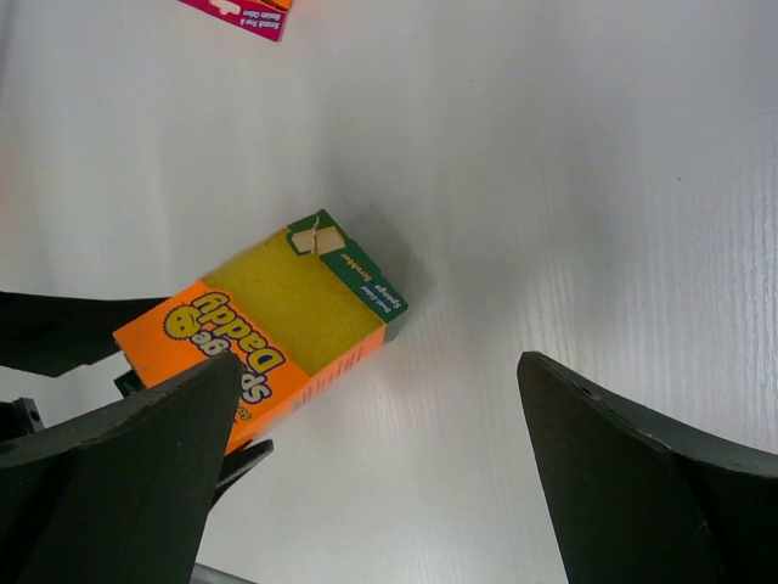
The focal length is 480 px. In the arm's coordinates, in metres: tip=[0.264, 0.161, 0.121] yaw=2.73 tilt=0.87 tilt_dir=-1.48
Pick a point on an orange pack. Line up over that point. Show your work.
Orange pack: pixel (300, 304)
Spot straight below the gripper: (485, 310)
Error right in the image ≈ -0.070 m
Error up in the image ≈ 0.005 m
Image right, in the arm's axes = (cos(yaw), sin(yaw)) = (cos(2.73), sin(2.73)) = (-0.916, 0.400)
Image up, in the arm's axes = (-sin(yaw), cos(yaw)) = (-0.400, -0.916)
Move = error right × image right + error up × image up = -0.070 × (-0.916, 0.400) + 0.005 × (-0.400, -0.916) = (0.062, -0.033) m
Goal = tip + move = (0.264, 0.161) + (0.062, -0.033) = (0.326, 0.128) m
Length of the move = √(0.062² + (-0.033)²) = 0.070 m
Lined up before moving (within 0.02 m)? 0.070 ≥ 0.02, so no
